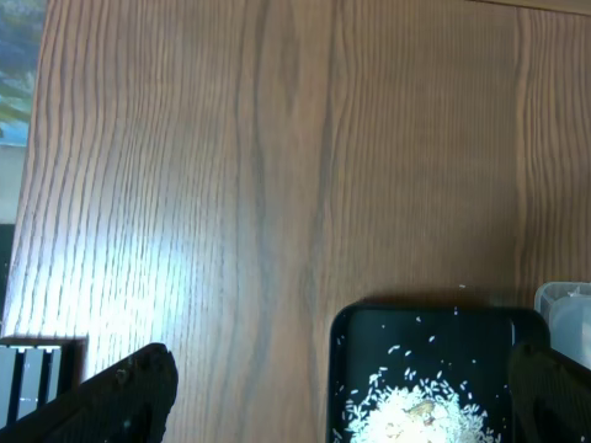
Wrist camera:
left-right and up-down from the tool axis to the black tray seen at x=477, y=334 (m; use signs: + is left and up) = [-0.128, -0.183]
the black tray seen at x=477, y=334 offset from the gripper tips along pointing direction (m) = 0.216
